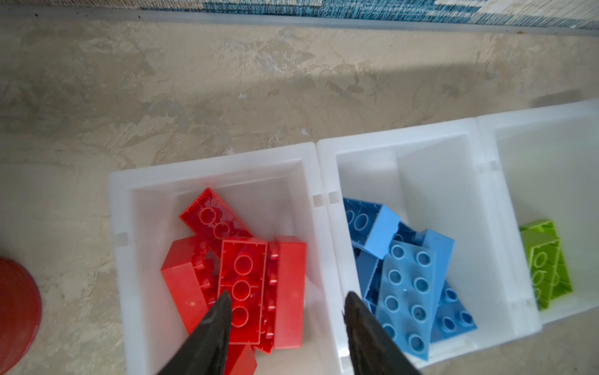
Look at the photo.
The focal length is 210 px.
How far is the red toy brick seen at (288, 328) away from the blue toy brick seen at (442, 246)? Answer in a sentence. The distance is about 124mm.
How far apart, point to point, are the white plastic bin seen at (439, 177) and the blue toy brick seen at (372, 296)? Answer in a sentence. It's about 104mm.
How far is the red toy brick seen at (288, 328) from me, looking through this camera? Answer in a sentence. The camera is 139mm from the red toy brick seen at (288, 328).
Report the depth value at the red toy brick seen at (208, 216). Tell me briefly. Roughly 173mm.
